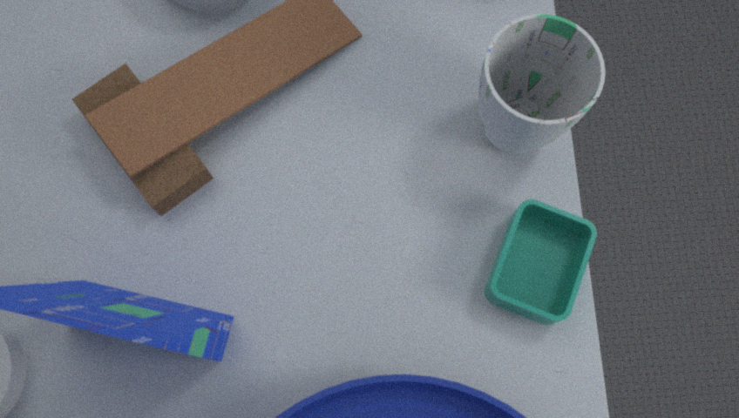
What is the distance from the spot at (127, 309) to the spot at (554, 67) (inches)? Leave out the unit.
11.5
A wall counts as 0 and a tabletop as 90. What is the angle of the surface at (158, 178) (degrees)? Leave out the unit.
90
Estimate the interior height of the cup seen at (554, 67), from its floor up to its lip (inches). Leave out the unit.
3.2
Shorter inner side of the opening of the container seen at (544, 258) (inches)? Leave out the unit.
1.7
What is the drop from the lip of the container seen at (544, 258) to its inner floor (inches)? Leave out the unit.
0.9
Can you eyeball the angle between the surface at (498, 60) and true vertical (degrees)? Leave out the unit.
7
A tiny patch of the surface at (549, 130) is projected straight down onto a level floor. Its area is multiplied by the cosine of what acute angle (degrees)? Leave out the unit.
88
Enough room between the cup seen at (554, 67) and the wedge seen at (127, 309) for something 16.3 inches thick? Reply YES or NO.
NO
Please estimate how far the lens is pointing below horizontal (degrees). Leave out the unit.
75
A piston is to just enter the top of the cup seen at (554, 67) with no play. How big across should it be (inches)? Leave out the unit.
2.5
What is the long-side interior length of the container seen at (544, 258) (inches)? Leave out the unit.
2.4
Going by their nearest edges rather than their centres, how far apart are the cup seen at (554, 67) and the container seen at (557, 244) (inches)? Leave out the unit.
1.2
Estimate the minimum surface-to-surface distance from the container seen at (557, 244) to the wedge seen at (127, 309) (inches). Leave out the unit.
6.2
